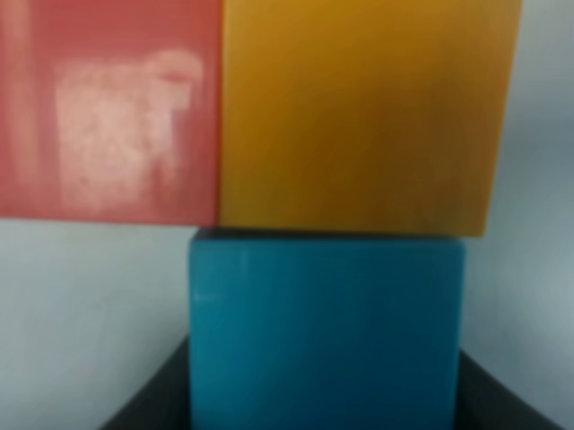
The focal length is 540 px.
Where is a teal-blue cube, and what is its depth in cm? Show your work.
Pixel: (326, 333)
Edge pixels: (191, 333), (458, 333)
Size in pixels = 458 − 191 = 267 px
True size ≈ 4.5 cm
Distance = focal length × true size / size in pixels = 540 × 4.5 / 267 = 9.1 cm
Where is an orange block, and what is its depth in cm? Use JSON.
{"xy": [363, 105], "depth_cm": 8.5}
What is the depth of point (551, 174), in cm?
12.5
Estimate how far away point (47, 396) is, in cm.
12.5
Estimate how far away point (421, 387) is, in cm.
9.4
